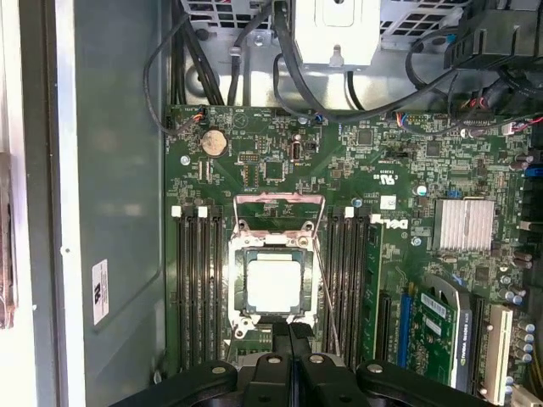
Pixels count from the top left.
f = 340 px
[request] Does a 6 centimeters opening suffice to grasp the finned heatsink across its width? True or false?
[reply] True
